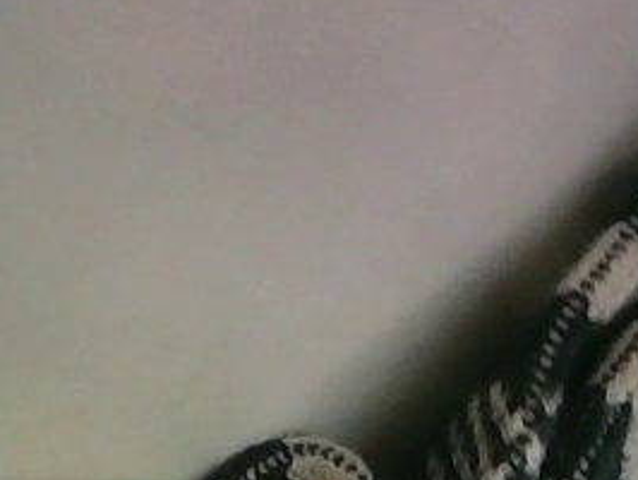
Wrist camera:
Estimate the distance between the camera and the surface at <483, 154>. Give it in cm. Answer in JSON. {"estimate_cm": 9.0}
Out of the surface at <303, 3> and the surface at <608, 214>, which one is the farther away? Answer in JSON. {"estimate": "surface at <608, 214>"}
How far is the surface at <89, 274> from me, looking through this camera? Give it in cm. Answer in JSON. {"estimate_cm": 7.1}
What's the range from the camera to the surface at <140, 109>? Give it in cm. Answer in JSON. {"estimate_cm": 6.6}
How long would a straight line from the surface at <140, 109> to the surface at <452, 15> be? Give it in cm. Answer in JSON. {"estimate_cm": 2.8}
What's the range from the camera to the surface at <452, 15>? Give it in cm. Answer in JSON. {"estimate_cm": 7.8}
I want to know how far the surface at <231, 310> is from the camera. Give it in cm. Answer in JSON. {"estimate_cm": 8.2}
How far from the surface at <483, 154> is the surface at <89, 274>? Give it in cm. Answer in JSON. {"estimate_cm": 3.9}
